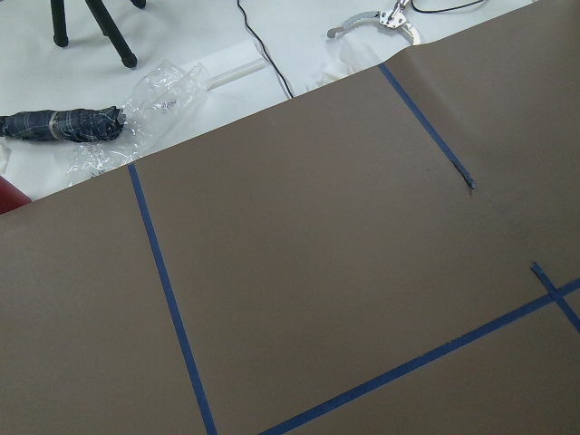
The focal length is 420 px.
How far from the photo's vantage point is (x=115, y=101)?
0.791m

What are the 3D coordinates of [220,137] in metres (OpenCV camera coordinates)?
(-0.100, -0.119, 0.605)

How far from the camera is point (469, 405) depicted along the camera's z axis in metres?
0.424

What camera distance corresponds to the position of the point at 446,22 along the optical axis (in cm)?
82.0

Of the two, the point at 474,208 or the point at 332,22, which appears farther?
the point at 332,22

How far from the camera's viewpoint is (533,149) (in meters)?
0.550

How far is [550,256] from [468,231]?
92mm

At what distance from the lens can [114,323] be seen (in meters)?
0.495

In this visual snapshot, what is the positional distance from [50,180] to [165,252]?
33.4cm

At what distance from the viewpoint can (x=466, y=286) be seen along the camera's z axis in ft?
1.568

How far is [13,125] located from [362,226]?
646mm

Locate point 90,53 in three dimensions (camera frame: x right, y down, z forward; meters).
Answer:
(-0.409, -0.342, 0.860)

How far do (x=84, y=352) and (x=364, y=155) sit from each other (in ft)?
1.384

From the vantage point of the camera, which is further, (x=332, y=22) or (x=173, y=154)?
(x=332, y=22)

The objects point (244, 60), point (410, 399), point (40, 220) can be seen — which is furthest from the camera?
point (244, 60)

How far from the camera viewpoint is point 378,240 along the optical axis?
1.683 ft

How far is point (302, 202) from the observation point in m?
0.546

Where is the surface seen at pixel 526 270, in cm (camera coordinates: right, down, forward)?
(27.0, 5.8, 48.0)

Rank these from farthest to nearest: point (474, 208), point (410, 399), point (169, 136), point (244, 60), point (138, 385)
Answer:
point (244, 60), point (169, 136), point (474, 208), point (138, 385), point (410, 399)

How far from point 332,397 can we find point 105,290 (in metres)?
0.297

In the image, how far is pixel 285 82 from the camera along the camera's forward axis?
0.782m

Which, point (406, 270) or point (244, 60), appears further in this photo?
point (244, 60)

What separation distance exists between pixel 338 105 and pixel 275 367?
37.1 cm
